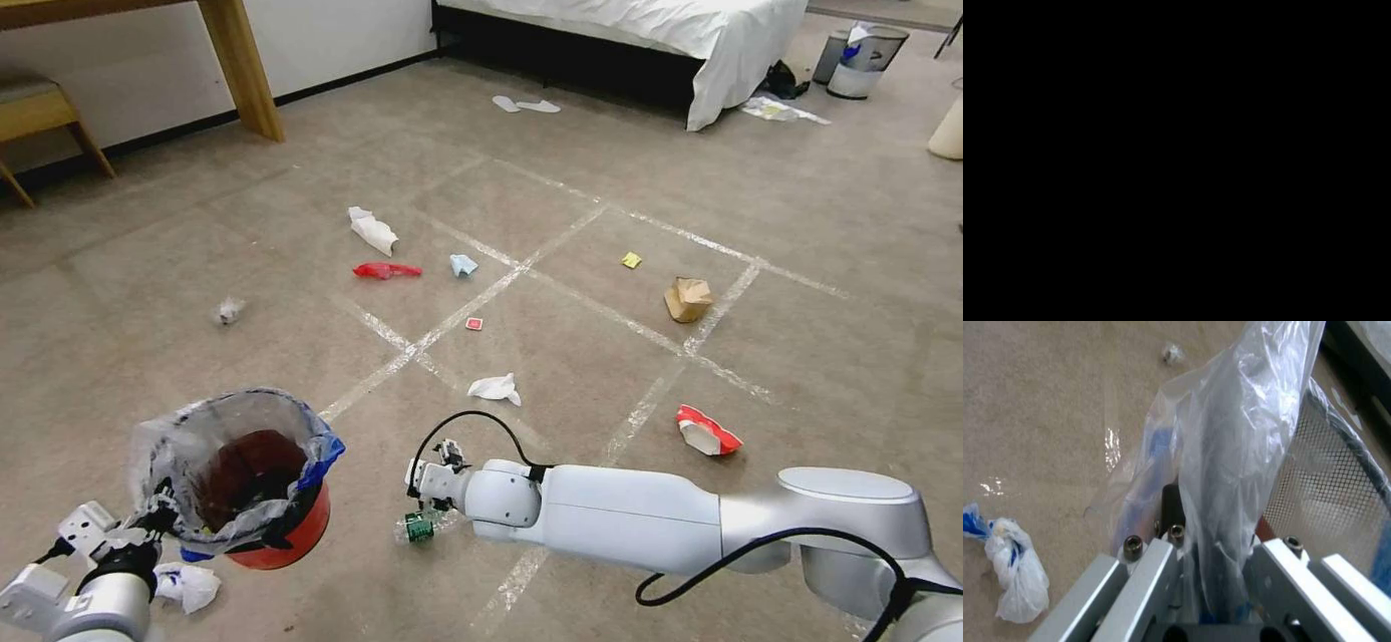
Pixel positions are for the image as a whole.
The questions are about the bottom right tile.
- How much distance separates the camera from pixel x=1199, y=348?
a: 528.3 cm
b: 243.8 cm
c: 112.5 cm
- c
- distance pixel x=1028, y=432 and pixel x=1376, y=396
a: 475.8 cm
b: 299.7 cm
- b
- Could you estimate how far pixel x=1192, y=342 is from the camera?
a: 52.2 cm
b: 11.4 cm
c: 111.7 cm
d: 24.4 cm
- c
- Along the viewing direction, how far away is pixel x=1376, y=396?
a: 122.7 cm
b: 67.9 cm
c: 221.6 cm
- c
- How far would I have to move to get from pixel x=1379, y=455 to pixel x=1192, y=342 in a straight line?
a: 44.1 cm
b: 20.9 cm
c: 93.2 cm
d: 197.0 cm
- d
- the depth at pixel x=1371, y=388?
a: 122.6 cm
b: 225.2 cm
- b
